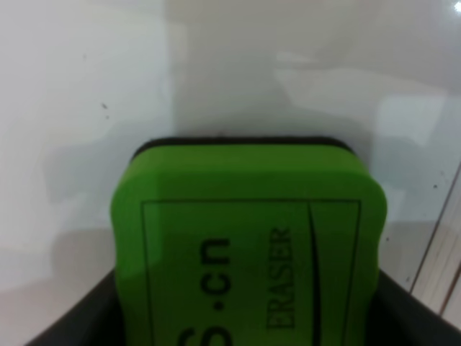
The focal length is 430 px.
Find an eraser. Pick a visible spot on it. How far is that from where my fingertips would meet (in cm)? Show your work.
Where the fingertips would meet: at (246, 287), depth ≈ 12.0 cm
Eraser: at (248, 238), depth ≈ 9.0 cm
Forward = object depth − fingertip depth = 9.0 − 12.0 = -3.0 cm
Right of the fingertips ≈ -0.1 cm
Down from the fingertips ≈ -1.8 cm
Distance = √(forward² + right² + down²) = √((-3.0)² + (-0.1)² + (-1.8)²) = 3.5 cm
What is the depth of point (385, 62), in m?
0.10
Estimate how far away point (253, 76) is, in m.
0.10
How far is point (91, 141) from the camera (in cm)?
10.2
